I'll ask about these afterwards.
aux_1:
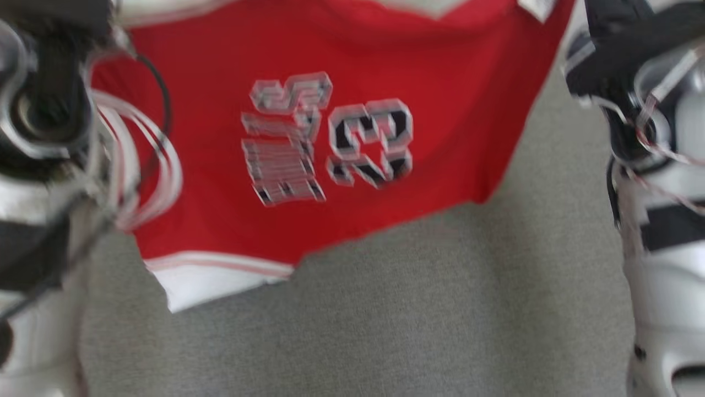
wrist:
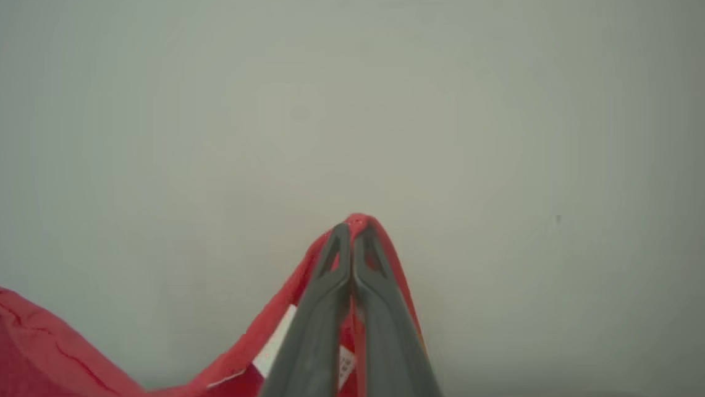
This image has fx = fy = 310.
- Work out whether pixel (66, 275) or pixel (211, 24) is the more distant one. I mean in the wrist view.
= pixel (66, 275)
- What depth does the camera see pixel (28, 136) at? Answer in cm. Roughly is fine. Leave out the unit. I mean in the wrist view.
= 50
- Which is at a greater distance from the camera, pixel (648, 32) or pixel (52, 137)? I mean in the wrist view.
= pixel (52, 137)
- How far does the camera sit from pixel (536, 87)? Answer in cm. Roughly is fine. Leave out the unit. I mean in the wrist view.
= 36
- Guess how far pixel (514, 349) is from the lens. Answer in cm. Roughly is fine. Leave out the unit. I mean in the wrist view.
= 47
